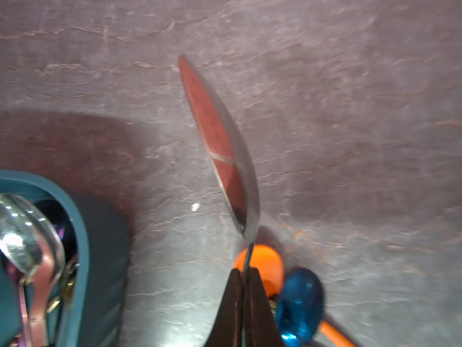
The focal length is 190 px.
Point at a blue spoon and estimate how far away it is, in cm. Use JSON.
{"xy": [300, 304], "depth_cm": 15.9}
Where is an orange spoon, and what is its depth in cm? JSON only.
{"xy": [265, 258], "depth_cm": 16.5}
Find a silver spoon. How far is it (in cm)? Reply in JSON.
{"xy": [28, 241], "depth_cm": 13.1}
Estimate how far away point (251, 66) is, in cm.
20.2
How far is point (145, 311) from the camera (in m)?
0.162
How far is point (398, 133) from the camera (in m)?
0.191
